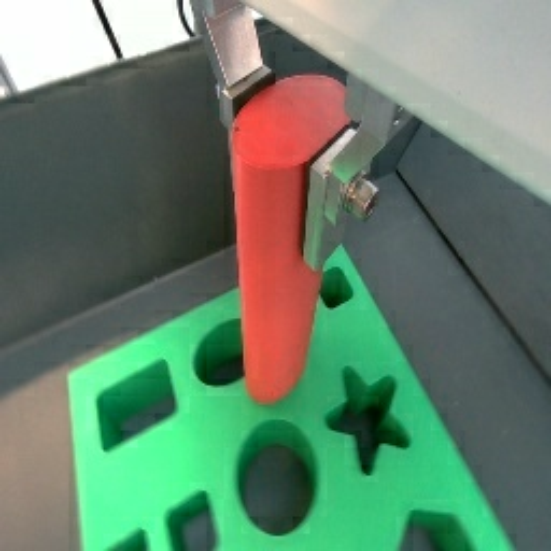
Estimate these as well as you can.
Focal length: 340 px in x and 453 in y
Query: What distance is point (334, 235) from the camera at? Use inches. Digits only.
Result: 5
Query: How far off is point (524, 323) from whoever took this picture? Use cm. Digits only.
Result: 30
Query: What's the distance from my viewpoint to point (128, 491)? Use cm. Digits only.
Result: 21
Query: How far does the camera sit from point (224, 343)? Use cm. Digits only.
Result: 28
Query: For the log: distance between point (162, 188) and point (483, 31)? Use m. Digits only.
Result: 0.28
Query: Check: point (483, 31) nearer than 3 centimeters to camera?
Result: no
